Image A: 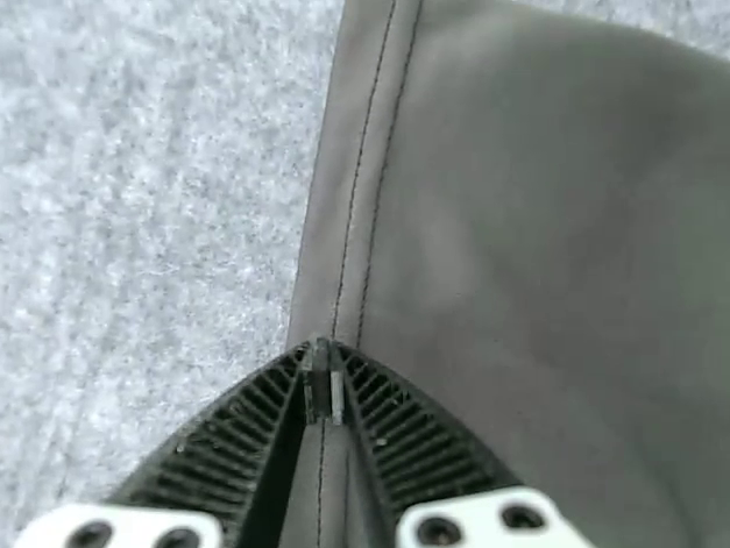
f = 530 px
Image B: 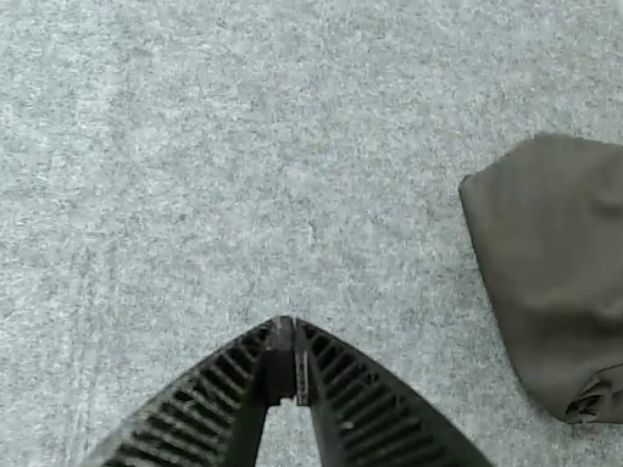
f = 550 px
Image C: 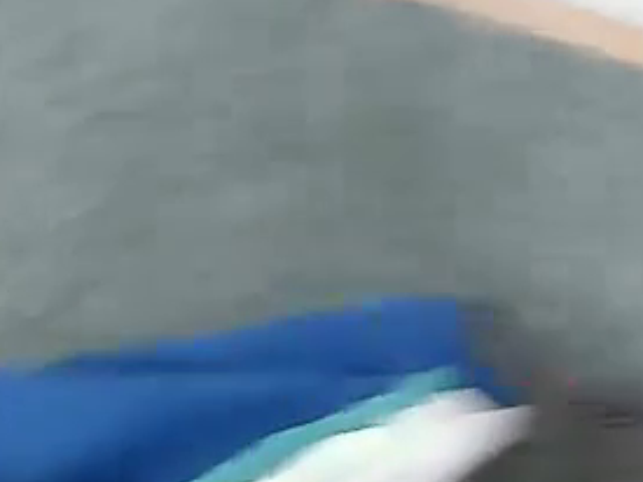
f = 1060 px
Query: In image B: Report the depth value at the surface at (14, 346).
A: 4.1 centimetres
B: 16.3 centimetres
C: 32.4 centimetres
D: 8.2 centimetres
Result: C: 32.4 centimetres
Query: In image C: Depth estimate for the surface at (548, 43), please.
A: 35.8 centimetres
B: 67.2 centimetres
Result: A: 35.8 centimetres
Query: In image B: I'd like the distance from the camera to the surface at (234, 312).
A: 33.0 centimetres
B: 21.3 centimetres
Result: A: 33.0 centimetres
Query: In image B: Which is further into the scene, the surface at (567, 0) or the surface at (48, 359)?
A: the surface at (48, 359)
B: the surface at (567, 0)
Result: B: the surface at (567, 0)
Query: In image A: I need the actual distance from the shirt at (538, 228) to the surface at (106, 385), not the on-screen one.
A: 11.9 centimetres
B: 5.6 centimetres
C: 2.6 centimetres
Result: A: 11.9 centimetres
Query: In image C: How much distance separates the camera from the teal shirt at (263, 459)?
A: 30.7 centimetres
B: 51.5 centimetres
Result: A: 30.7 centimetres
